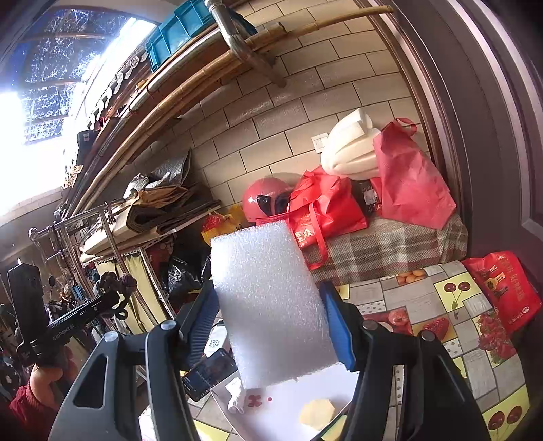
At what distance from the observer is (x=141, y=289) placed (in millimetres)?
1094

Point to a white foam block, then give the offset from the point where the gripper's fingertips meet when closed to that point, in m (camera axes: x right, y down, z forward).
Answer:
(272, 305), offset (0.000, 0.002, -0.028)

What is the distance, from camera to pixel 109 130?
28.82 inches

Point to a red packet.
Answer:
(502,292)

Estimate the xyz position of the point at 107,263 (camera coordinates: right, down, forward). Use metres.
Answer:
(-1.270, 0.267, 1.269)

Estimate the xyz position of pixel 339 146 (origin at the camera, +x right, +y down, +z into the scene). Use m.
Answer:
(0.246, -0.290, 0.663)

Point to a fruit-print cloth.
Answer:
(441, 322)

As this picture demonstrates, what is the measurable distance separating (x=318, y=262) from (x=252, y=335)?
66.4 centimetres

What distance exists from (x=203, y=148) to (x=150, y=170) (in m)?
0.541

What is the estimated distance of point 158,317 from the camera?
3.600 feet

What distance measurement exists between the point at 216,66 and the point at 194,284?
1.019 metres

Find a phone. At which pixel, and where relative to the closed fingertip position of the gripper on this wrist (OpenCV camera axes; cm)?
(209, 373), offset (-15.1, 32.1, 28.6)

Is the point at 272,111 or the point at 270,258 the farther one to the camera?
the point at 272,111

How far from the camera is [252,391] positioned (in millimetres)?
373

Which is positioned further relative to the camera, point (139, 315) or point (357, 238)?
point (139, 315)

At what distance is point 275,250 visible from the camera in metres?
0.123

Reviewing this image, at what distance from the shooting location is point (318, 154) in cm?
94.1

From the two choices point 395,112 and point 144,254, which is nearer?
point 395,112

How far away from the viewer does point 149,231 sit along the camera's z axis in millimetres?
802

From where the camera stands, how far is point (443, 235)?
0.501 meters

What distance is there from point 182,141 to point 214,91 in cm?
38.8
